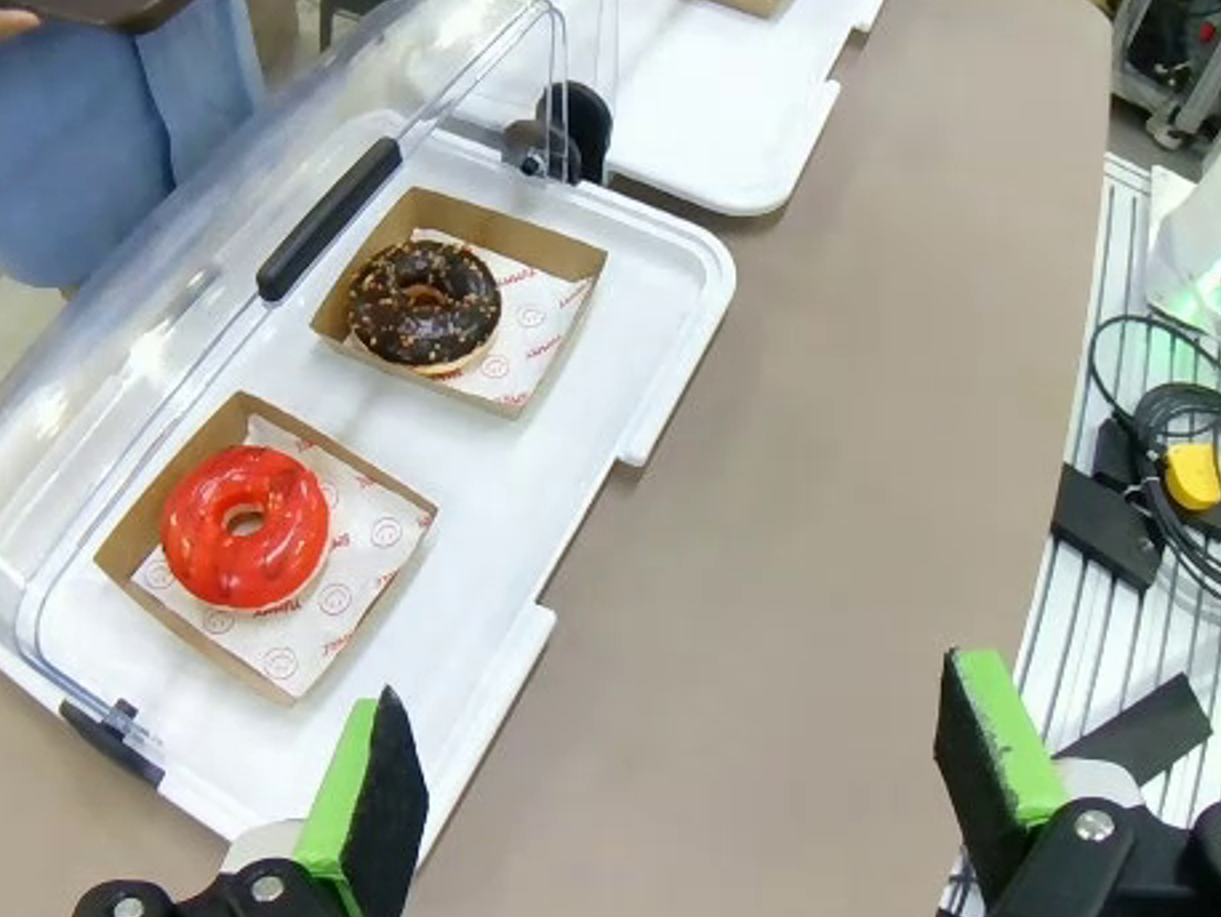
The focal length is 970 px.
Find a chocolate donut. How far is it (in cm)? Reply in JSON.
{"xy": [422, 302], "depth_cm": 57.3}
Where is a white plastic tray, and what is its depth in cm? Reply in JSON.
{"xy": [459, 635], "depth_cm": 48.8}
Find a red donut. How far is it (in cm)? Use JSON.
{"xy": [238, 569], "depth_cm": 46.6}
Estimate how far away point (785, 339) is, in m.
0.615
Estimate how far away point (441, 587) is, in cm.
50.2
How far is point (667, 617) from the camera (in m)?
0.510
